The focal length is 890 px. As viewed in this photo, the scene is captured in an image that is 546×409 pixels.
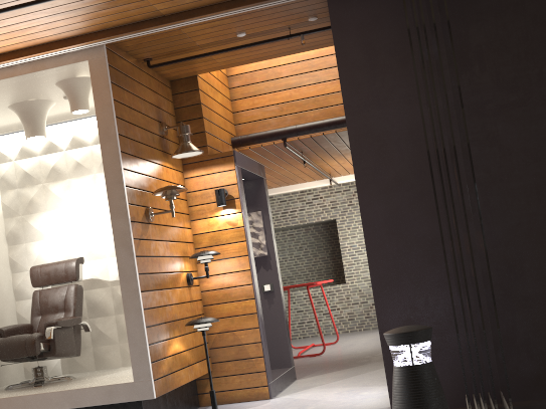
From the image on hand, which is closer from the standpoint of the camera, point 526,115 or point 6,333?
point 526,115

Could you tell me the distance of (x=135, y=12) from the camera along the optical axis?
20.6 feet

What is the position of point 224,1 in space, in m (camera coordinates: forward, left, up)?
(6.38, 0.35, 1.44)

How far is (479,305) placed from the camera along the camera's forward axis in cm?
510

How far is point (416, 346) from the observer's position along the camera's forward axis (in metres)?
4.89

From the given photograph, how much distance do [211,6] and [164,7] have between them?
0.35m

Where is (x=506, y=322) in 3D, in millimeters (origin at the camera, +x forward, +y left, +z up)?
(6206, -1590, -808)

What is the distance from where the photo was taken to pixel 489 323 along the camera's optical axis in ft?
20.4

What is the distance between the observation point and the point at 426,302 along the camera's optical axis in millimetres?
6310

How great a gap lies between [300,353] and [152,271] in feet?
18.1

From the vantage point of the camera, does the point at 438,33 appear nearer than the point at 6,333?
Yes

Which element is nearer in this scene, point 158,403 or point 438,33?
point 438,33

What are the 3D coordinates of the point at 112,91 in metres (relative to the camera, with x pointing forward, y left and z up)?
(6.72, 1.22, 0.85)

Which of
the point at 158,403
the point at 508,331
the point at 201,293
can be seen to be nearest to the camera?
the point at 508,331

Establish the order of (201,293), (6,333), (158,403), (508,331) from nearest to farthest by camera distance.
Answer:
(508,331) < (158,403) < (6,333) < (201,293)

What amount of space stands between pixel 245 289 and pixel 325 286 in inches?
309

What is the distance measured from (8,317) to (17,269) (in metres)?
0.49

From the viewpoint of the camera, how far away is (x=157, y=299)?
22.7ft

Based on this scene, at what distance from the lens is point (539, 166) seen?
623 cm

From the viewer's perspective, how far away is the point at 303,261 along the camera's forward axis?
1691 centimetres

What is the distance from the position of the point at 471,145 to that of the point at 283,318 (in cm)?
367

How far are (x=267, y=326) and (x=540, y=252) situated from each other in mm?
3831

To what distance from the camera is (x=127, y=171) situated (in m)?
6.74
